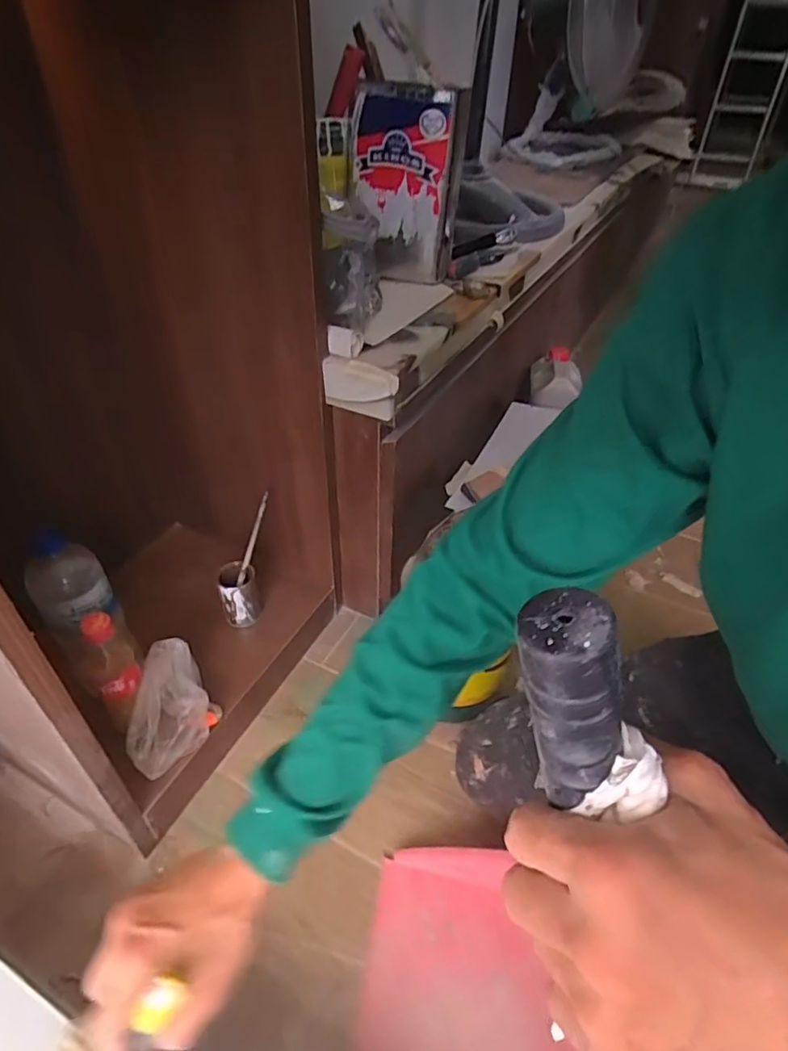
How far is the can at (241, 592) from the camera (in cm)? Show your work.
Edge pixels: (232, 562), (246, 627)
Real size: about 9.9 cm
Size in the image = sqrt((246 - 232)^2 + (627 - 562)^2) = 66 px
Focal length: about 570 px
Distance from the camera = focal length * real size / size in the image = 570 * 9.9 / 66 = 85.5 cm
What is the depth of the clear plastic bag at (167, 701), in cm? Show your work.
Edge pixels: (184, 641), (149, 780)
Real size: about 17.0 cm
Size in the image = sqrt((184 - 149)^2 + (780 - 641)^2) = 143 px
Distance from the camera = focal length * real size / size in the image = 570 * 17.0 / 143 = 67.8 cm
